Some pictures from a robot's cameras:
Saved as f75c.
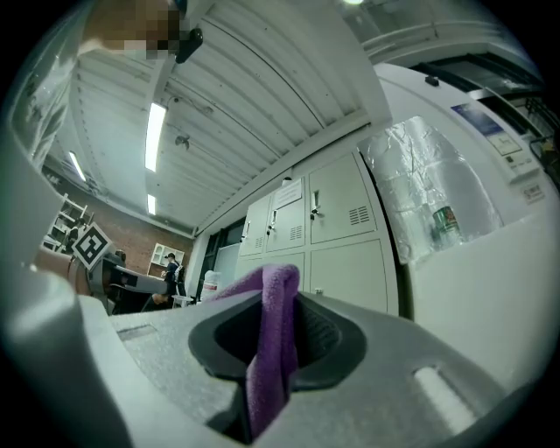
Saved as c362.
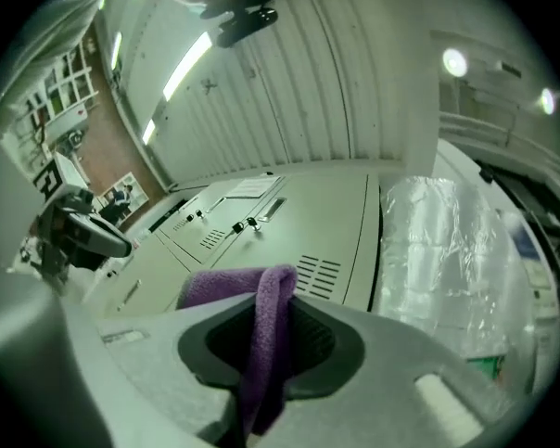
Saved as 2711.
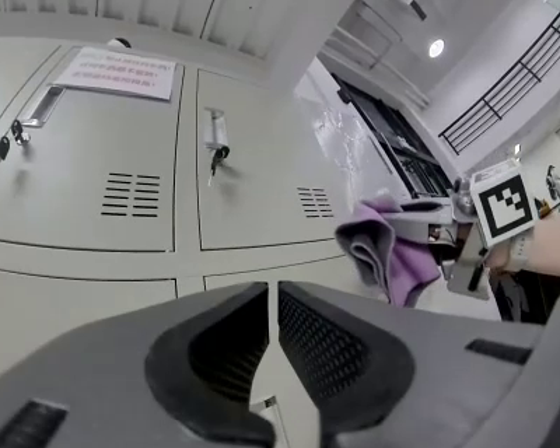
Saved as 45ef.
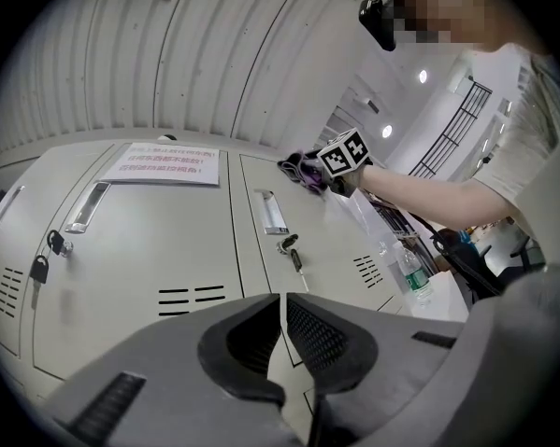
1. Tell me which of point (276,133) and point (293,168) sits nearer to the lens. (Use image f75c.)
Point (276,133)
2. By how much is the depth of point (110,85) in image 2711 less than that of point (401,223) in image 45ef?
2.80m
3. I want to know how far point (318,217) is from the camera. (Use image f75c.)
0.58m
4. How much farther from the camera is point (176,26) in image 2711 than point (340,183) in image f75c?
0.35m
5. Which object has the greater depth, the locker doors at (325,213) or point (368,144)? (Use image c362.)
Point (368,144)
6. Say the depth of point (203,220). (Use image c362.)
0.48m
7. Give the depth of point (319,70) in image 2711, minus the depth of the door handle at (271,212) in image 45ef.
1.94m
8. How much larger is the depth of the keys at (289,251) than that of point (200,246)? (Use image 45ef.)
0.05m
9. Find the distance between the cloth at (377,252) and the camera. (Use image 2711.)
0.26m
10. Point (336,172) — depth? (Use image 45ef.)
0.28m
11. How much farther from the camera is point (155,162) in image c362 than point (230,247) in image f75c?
0.52m
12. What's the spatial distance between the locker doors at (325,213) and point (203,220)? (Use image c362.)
0.42m
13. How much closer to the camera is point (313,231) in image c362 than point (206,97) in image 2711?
0.08m
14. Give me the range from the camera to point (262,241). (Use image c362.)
0.30m
